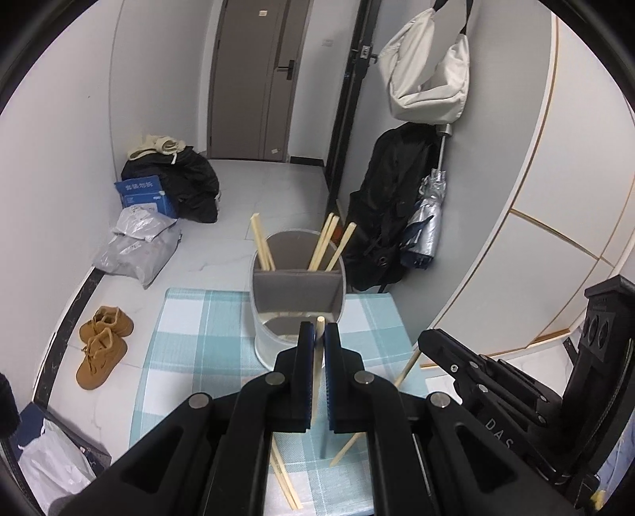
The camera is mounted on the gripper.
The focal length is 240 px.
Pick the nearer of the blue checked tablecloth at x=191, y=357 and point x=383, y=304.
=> The blue checked tablecloth at x=191, y=357.
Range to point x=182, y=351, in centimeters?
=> Looks like 32.4 cm.
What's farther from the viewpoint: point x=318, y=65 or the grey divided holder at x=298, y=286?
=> I think point x=318, y=65.
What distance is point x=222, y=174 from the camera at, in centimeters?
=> 190.9 cm.
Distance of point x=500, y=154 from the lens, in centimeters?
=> 30.8 cm.
